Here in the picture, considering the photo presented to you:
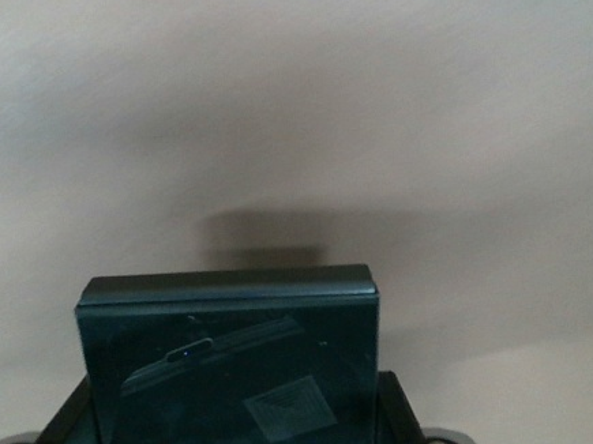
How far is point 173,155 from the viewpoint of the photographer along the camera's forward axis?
15.8cm

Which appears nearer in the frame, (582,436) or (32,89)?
(32,89)

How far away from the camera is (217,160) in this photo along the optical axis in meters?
0.158

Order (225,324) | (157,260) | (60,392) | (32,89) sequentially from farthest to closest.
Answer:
1. (60,392)
2. (157,260)
3. (32,89)
4. (225,324)

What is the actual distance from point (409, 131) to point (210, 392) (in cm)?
9.0

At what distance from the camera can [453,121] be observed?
149 millimetres

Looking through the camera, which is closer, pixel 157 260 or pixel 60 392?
pixel 157 260

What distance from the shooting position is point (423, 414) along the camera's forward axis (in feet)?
0.626

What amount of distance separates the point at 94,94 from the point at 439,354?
0.138 m

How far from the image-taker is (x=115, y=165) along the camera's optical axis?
160 millimetres

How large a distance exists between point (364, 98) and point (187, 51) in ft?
0.170

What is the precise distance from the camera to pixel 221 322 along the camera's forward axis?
131 millimetres

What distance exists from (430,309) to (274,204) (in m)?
0.061

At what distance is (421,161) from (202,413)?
0.304ft

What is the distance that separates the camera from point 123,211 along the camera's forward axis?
16.6 cm

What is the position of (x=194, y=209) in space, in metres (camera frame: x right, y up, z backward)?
(-0.032, 0.004, -0.164)

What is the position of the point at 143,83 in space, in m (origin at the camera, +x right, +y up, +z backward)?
(-0.044, 0.040, -0.150)

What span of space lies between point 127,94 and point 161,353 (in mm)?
74

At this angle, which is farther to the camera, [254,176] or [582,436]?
[582,436]

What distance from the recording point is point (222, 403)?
0.139 metres

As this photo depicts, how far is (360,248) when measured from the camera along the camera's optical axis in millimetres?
167

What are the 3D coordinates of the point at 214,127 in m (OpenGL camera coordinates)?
(-0.024, 0.028, -0.154)

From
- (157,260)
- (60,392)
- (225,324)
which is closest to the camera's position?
(225,324)
